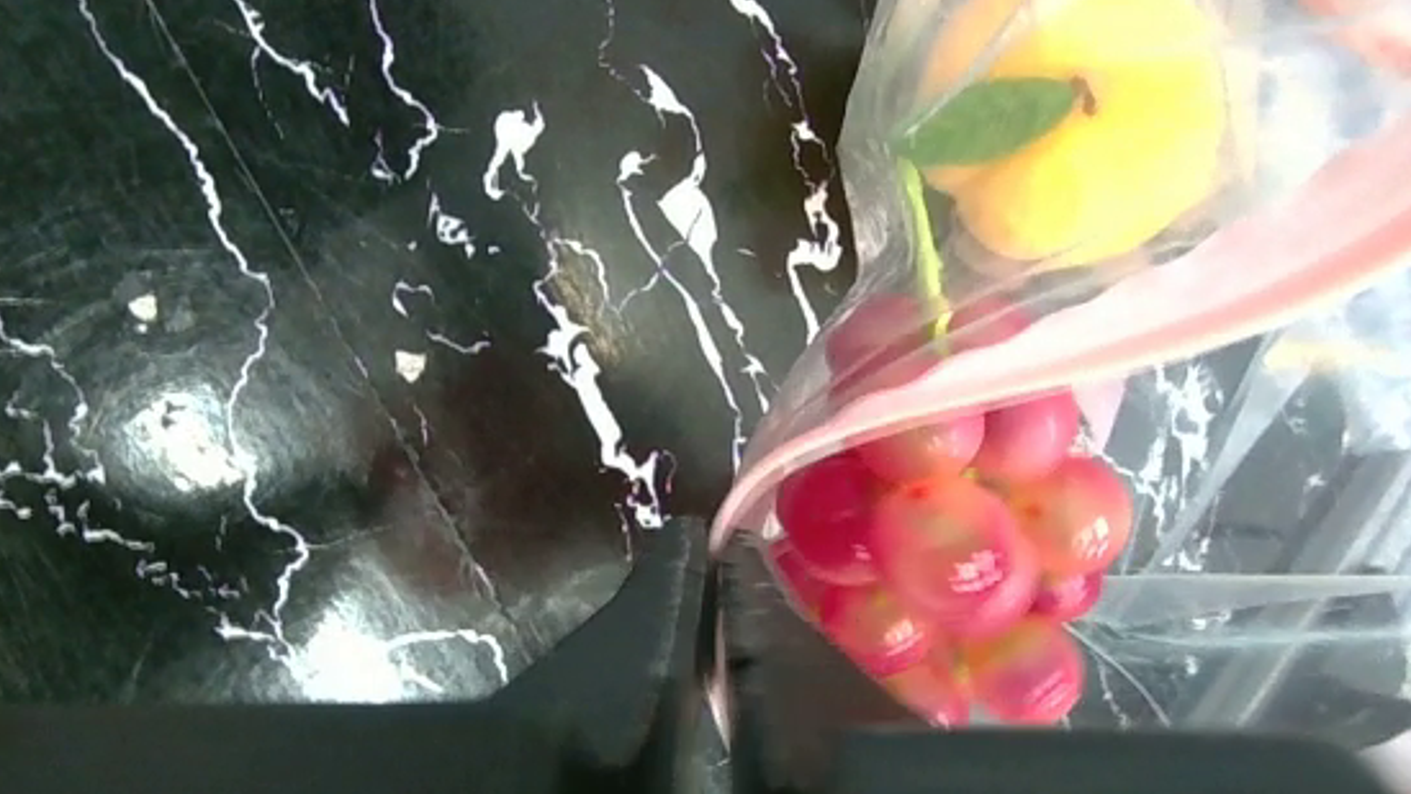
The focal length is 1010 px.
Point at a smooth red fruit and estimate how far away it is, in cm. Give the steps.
Pixel: (947, 543)
Edges: (906, 486), (1000, 627)
Size in the image = √((1000 - 906)² + (627 - 486)²) = 169 px
Actual size ≈ 2.4 cm
Distance from the camera = focal length × actual size / size in the image = 1010 × 2.4 / 169 = 14.3 cm
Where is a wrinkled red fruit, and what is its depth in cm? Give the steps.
Pixel: (941, 448)
Edges: (867, 464), (983, 439)
Size in the image = √((983 - 867)² + (464 - 439)²) = 119 px
Actual size ≈ 1.7 cm
Distance from the camera = focal length × actual size / size in the image = 1010 × 1.7 / 119 = 14.4 cm
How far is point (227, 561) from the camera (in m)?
0.185
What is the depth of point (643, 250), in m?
0.239
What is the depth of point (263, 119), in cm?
18.8
